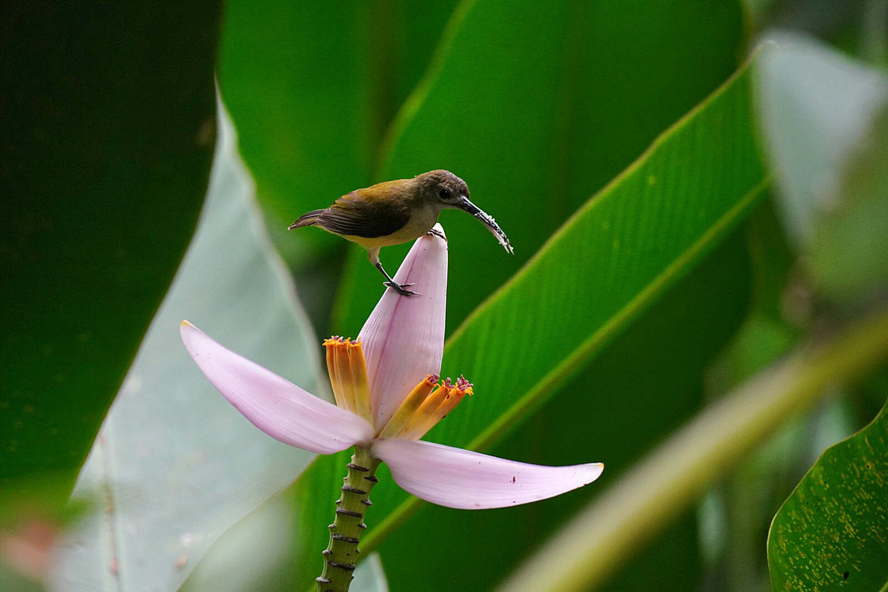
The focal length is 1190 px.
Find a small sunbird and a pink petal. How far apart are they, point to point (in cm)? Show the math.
Small sunbird: at (397, 214), depth ≈ 70.4 cm
Pink petal: at (476, 476), depth ≈ 67.9 cm
Difference across the image ≈ 15.7 cm
Depth difference = 70.4 - 67.9 = 2.5 cm
Straight-line distance = √(difference across the image² + depth difference²) = √(15.7² + 2.5²) = 15.9 cm
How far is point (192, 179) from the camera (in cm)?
85.3
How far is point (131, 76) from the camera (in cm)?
82.8
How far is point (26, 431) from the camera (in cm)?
89.4
